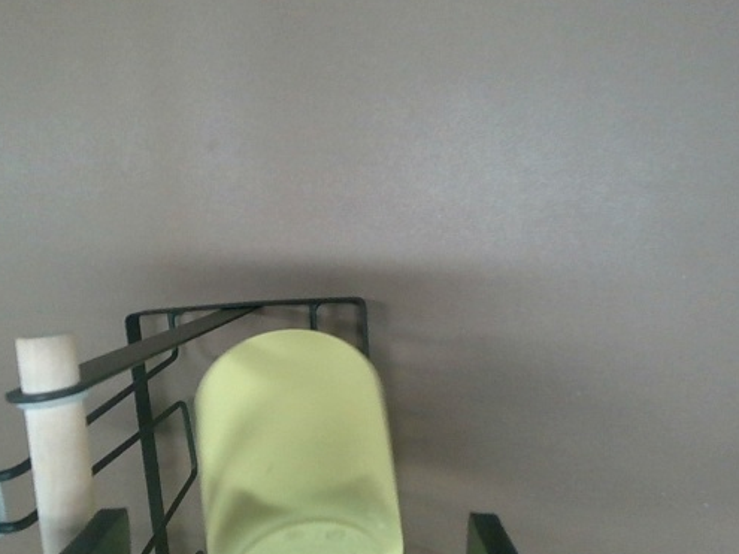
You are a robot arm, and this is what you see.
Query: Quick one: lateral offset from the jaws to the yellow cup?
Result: Left: 0.2 cm.
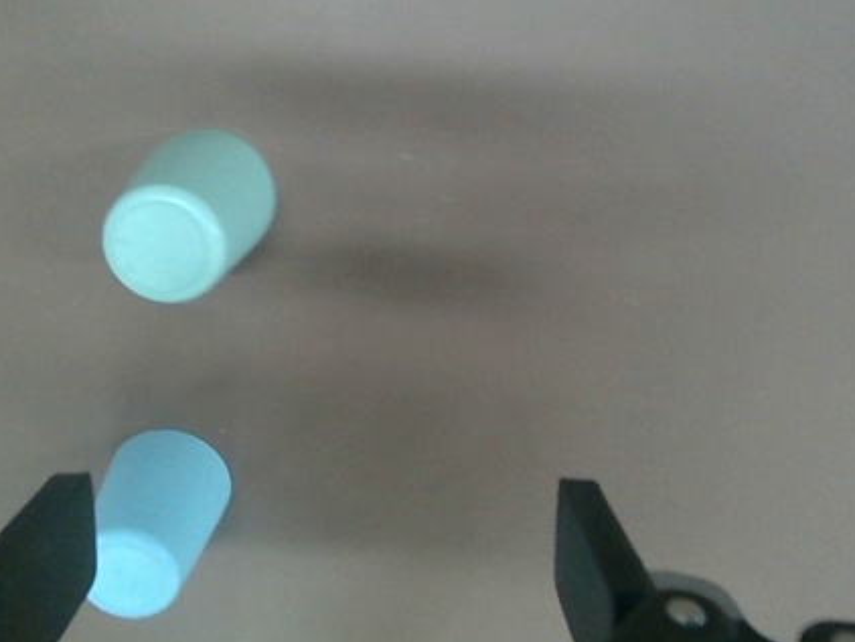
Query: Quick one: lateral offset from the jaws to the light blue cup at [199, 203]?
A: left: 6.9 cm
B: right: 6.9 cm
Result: A
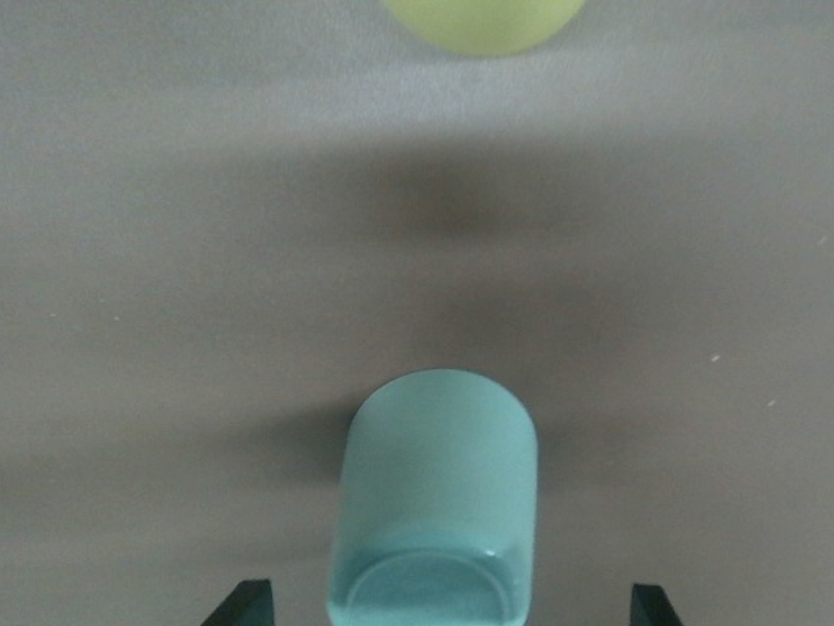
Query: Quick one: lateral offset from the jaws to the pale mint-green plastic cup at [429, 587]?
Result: Left: 0.7 cm.
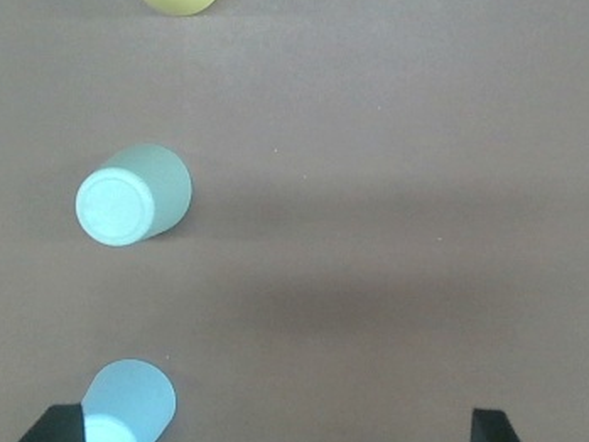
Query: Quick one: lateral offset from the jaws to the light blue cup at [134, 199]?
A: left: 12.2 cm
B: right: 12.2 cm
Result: A
